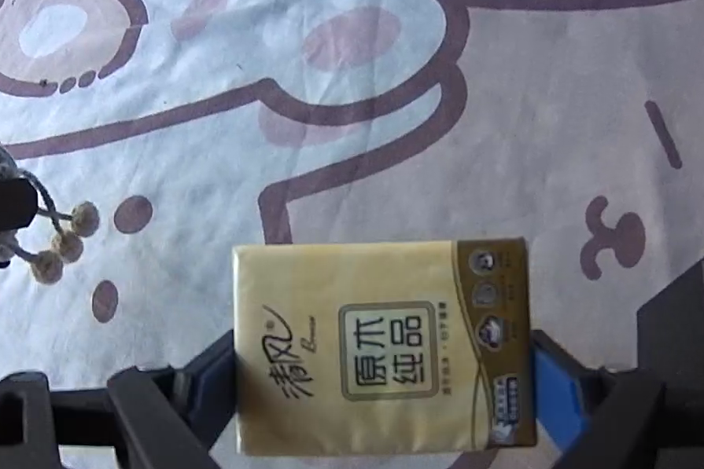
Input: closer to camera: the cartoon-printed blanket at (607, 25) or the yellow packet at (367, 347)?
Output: the yellow packet
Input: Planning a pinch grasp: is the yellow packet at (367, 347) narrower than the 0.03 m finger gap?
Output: nope
